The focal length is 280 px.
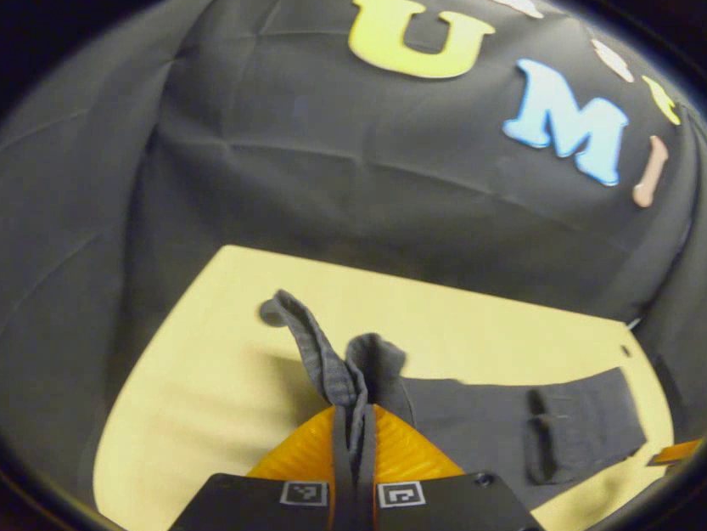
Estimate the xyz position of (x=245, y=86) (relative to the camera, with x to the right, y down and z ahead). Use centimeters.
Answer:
(-27.3, -53.8, 52.0)

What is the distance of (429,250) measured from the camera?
744 millimetres

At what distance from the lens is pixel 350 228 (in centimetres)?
72.4

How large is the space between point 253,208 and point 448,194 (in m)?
0.523

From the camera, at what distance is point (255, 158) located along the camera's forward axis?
2.060 ft

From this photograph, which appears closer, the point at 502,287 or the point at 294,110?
the point at 294,110

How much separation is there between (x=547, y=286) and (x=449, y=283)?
0.382 metres

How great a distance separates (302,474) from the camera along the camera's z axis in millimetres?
63

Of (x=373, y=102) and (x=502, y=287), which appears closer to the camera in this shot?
(x=373, y=102)

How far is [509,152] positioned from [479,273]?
1.364 ft

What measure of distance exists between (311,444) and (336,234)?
67.3 cm

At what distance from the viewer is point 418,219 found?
2.297 ft

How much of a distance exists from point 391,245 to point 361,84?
1.622 ft

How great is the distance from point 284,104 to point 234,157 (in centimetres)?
20.8

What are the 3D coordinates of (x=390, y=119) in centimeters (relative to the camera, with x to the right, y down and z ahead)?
(9.1, -40.3, 56.7)

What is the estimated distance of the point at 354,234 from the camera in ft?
2.397

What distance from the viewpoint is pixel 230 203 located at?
688mm

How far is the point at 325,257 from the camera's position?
771 mm

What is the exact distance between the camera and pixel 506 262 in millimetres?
740

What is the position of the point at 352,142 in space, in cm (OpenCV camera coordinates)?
(0.0, -34.4, 60.5)
